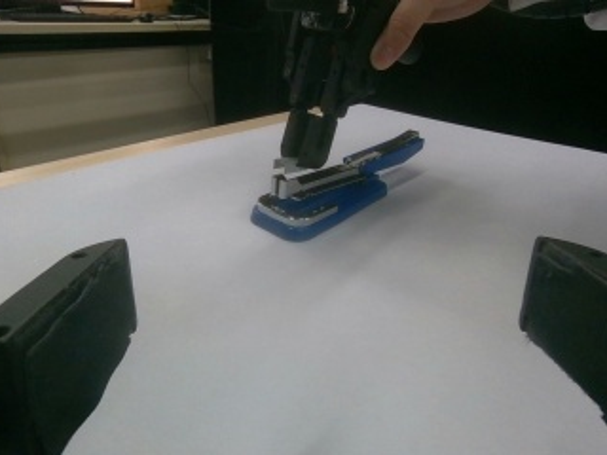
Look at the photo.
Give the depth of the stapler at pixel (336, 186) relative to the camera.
about 13.5 inches
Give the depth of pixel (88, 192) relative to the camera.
about 13.7 inches
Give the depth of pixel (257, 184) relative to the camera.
about 15.3 inches
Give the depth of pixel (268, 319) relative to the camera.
about 9.0 inches
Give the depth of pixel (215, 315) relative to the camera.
about 9.0 inches
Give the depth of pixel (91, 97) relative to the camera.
about 51.3 inches
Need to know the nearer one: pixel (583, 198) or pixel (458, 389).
pixel (458, 389)
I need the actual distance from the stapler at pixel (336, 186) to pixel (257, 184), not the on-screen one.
about 3.4 inches
